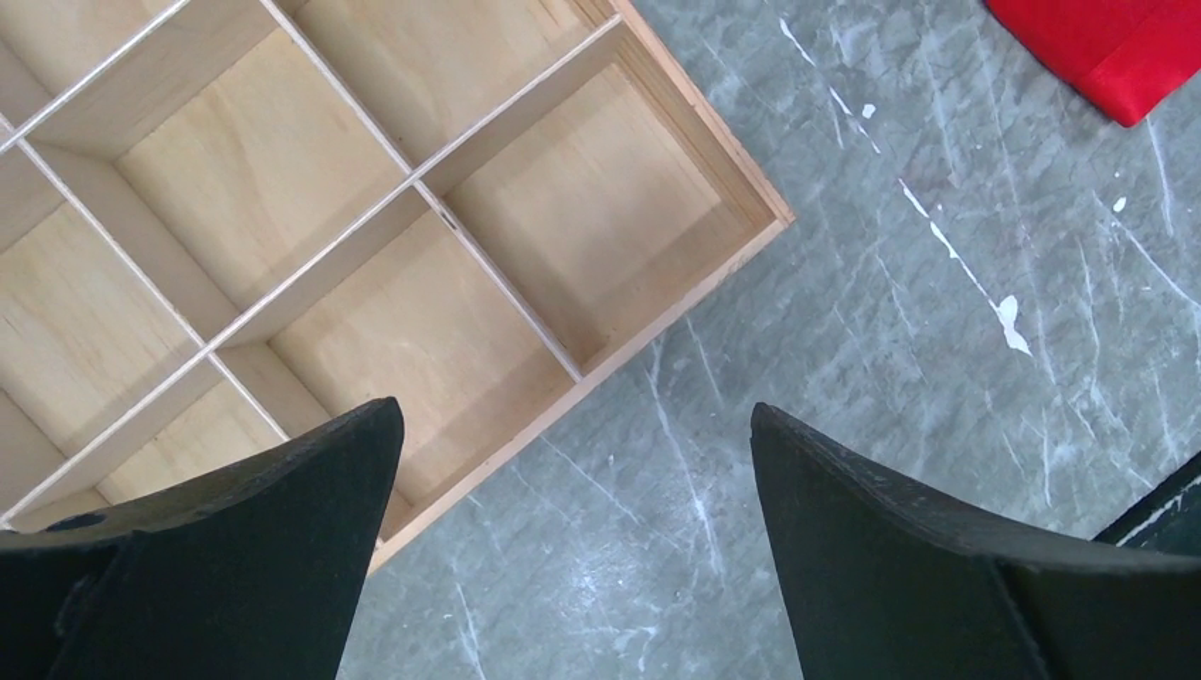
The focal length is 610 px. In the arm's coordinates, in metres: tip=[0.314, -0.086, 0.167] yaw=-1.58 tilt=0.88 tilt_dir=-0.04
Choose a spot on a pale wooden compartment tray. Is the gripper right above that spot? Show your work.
Pale wooden compartment tray: pixel (336, 173)
Spot straight below the gripper: (574, 382)
Error right in the image ≈ -0.115 m
Error up in the image ≈ 0.096 m
Image right, in the arm's axes = (cos(yaw), sin(yaw)) = (cos(-1.58), sin(-1.58)) = (-0.009, -1.000)
Image up, in the arm's axes = (-sin(yaw), cos(yaw)) = (1.000, -0.009)
Move = error right · image right + error up · image up = -0.115 · (-0.009, -1.000) + 0.096 · (1.000, -0.009) = (0.097, 0.114) m
New position = tip + move = (0.314, -0.086) + (0.097, 0.114) = (0.411, 0.028) m
Distance to move = √(0.097² + 0.114²) = 0.150 m
Lined up (within 0.02 m)? 0.150 ≥ 0.02, so no
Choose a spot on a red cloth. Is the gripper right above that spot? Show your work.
Red cloth: pixel (1119, 46)
Spot straight below the gripper: (574, 382)
Error right in the image ≈ 0.258 m
Error up in the image ≈ 0.161 m
Image right, in the arm's axes = (cos(yaw), sin(yaw)) = (cos(-1.58), sin(-1.58)) = (-0.009, -1.000)
Image up, in the arm's axes = (-sin(yaw), cos(yaw)) = (1.000, -0.009)
Move = error right · image right + error up · image up = 0.258 · (-0.009, -1.000) + 0.161 · (1.000, -0.009) = (0.159, -0.259) m
New position = tip + move = (0.314, -0.086) + (0.159, -0.259) = (0.473, -0.345) m
Distance to move = √(0.159² + (-0.259)²) = 0.304 m
Lined up (within 0.02 m)? 0.304 ≥ 0.02, so no
